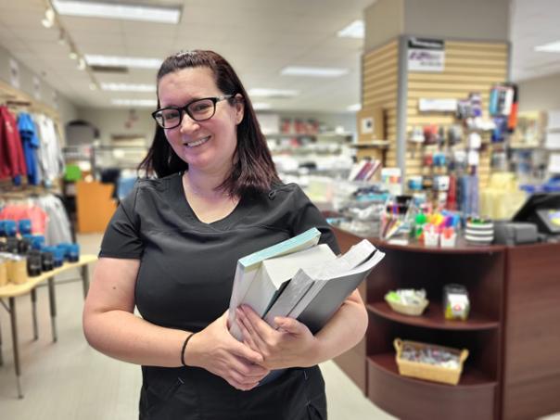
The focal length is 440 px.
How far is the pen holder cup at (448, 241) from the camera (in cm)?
261.3
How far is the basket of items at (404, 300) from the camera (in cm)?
279.7
